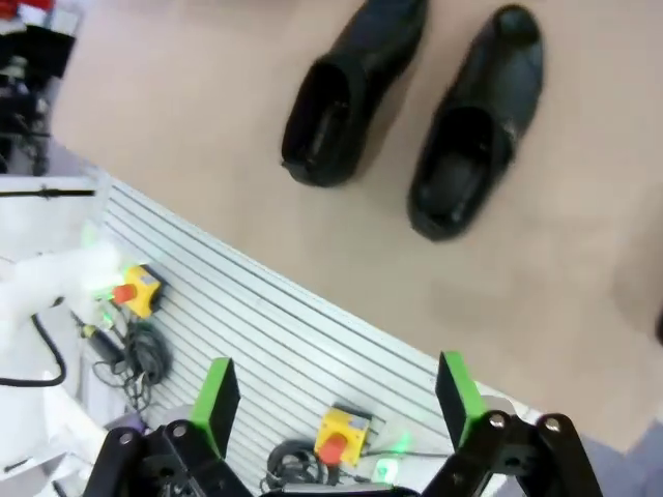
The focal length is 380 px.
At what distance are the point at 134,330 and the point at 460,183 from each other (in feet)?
2.46

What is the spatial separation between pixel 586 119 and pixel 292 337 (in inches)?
21.47

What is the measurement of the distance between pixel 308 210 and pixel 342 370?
29.7 cm

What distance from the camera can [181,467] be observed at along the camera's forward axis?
0.281 ft

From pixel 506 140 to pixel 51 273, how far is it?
785 mm

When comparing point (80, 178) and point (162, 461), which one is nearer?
point (162, 461)

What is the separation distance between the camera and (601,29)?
29.1cm

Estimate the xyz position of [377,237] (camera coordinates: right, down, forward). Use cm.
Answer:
(4.9, -1.9, 42.1)

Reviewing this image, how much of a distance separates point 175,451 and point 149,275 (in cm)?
71.3

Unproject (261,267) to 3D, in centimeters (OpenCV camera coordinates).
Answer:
(-12.5, 2.3, 64.1)

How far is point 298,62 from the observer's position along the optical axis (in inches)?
16.72

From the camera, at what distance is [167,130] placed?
1.675 feet

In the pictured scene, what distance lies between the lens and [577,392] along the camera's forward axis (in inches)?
14.08

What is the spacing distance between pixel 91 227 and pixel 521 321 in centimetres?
91.8

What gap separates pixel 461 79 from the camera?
0.31m

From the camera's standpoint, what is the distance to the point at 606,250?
33.2cm

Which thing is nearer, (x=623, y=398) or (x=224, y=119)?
(x=623, y=398)

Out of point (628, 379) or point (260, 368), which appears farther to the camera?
point (260, 368)

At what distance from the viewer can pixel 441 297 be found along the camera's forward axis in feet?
1.33

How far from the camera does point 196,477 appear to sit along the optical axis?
76 mm

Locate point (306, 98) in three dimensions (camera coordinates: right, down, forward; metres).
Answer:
(-0.027, -0.154, 0.350)

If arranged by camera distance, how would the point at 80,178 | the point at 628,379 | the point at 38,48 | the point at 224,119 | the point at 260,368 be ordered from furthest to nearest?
1. the point at 80,178
2. the point at 38,48
3. the point at 260,368
4. the point at 224,119
5. the point at 628,379

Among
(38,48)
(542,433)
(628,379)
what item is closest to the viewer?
(542,433)
